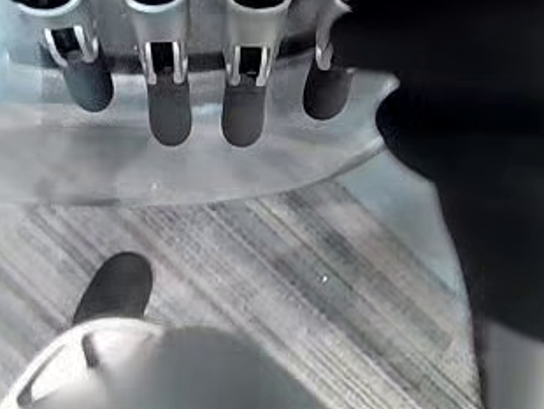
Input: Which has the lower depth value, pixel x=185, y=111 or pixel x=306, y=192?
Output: pixel x=185, y=111
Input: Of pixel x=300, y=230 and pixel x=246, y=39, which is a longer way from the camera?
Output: pixel x=300, y=230
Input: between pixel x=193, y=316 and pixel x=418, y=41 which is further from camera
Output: pixel x=193, y=316
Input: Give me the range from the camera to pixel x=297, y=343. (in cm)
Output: 61.6 centimeters
